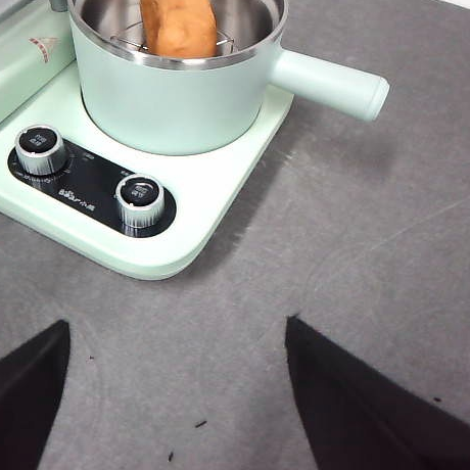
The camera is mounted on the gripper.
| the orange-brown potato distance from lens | 323 mm. |
